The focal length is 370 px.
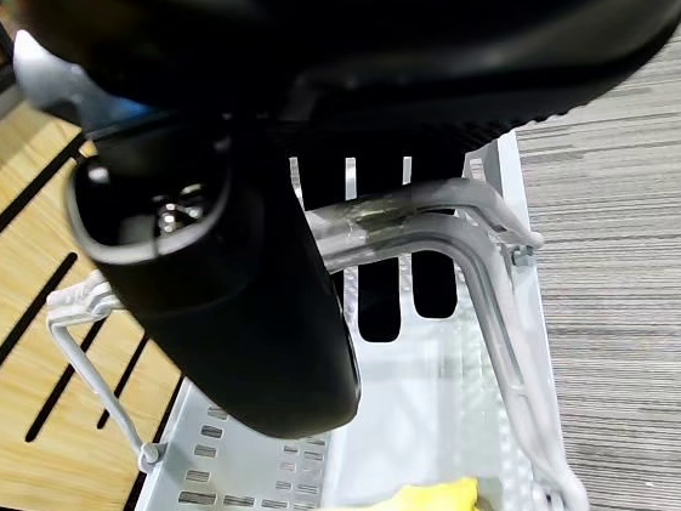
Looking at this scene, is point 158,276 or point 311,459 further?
point 311,459

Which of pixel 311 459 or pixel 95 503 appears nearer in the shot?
pixel 311 459

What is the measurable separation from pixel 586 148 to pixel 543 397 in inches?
38.14

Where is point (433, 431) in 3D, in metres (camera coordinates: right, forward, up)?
(0.086, 0.330, -0.163)

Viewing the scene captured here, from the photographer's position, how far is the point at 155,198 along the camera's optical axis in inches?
2.54

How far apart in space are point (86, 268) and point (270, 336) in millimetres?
634

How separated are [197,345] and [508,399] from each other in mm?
111

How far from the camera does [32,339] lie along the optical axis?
0.497 metres

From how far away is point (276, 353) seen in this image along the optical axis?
0.251ft

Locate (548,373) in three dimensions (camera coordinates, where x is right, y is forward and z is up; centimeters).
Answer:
(8.5, 14.6, -4.8)

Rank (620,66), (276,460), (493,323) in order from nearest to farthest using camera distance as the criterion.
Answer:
(620,66) < (493,323) < (276,460)

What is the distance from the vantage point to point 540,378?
13.6cm

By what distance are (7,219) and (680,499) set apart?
935 millimetres

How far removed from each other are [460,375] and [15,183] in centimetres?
61.2

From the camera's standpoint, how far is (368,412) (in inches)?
14.09

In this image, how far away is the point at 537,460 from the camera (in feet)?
0.427

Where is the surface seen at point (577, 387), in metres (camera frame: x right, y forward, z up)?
(0.368, 0.552, -0.206)

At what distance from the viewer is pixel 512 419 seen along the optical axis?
12.5 centimetres

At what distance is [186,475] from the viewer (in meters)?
0.261

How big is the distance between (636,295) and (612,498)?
336mm

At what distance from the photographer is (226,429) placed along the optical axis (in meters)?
0.294

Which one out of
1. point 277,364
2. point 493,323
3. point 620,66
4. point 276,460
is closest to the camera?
point 620,66
